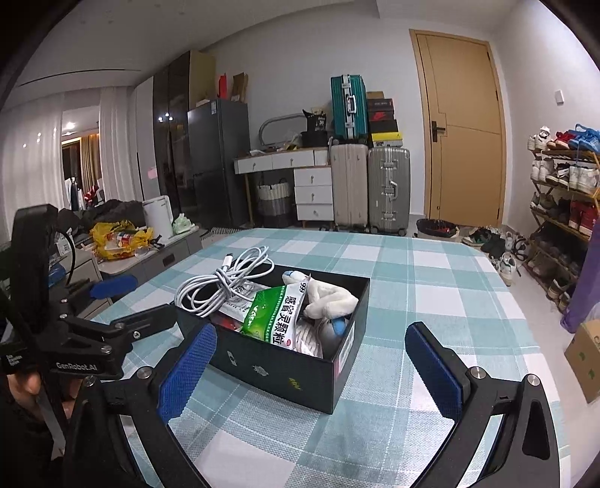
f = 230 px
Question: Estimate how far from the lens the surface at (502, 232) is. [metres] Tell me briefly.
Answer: Around 1.57 m.

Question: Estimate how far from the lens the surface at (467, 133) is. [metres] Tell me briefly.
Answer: Around 1.62 m.

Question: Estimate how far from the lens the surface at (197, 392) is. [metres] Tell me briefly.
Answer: Around 0.18 m.

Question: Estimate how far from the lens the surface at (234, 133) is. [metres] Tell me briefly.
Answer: Around 2.08 m.

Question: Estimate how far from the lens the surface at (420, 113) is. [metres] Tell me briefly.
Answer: Around 1.71 m.

